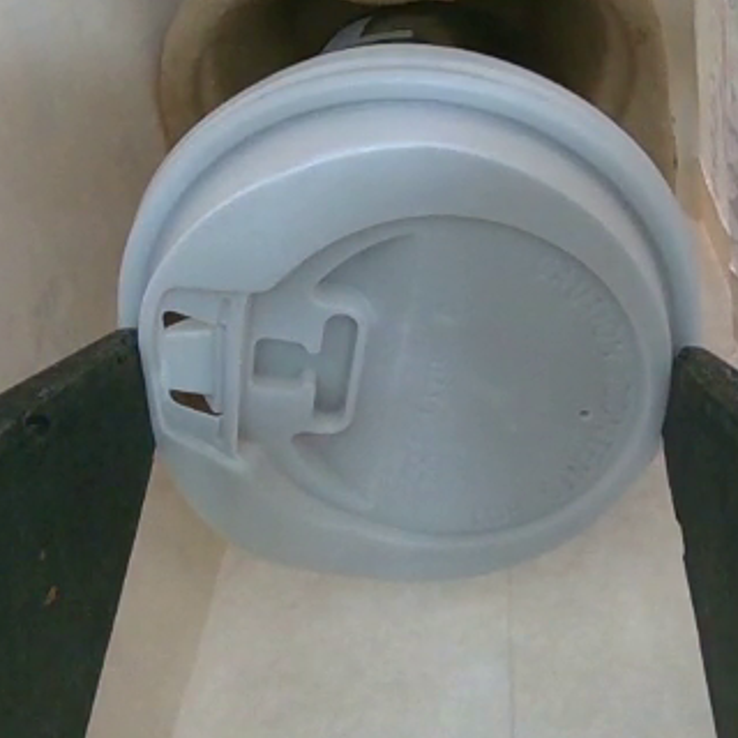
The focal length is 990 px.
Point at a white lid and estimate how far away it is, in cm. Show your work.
Pixel: (404, 291)
Edge pixels: (408, 44), (408, 577)
Size in pixels = 577 - 44 = 533 px
Physical size ≈ 7.7 cm
Distance from the camera = focal length * physical size / size in pixels = 990 * 7.7 / 533 = 14.3 cm
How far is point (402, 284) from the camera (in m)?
0.13
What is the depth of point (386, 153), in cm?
12.2
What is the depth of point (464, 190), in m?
0.12
